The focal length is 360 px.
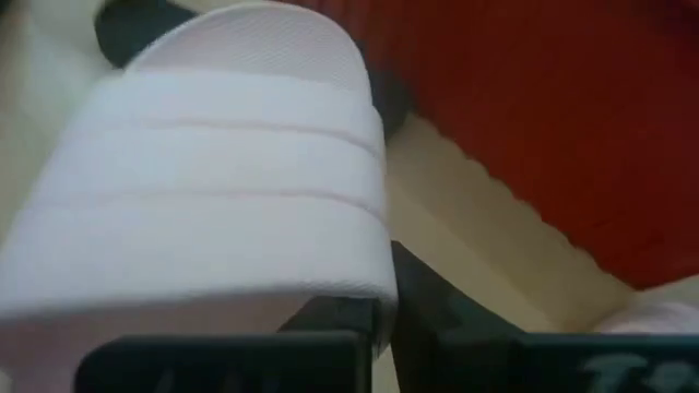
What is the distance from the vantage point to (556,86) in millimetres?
261

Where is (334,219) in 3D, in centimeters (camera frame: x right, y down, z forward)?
(-0.4, 0.6, 8.7)

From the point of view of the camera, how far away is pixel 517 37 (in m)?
0.260

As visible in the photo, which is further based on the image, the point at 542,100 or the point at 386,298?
the point at 542,100

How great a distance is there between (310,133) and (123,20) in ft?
0.957

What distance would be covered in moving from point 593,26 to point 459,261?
7.41 inches

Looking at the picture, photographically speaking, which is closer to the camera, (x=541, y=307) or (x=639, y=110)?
(x=639, y=110)

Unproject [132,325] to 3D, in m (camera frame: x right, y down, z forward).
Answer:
(-0.048, 0.028, 0.078)

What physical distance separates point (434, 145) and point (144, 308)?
1.075 feet

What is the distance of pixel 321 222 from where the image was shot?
85 millimetres

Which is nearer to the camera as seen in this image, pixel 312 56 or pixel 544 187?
pixel 312 56

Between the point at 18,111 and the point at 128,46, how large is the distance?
0.091m

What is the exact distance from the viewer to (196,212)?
8.2 cm

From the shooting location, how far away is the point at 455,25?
0.288 m

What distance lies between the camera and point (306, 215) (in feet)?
0.280

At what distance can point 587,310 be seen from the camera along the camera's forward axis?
0.304 m

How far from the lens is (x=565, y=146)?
28.4cm

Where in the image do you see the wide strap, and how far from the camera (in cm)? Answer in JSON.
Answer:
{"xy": [218, 164], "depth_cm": 8.9}
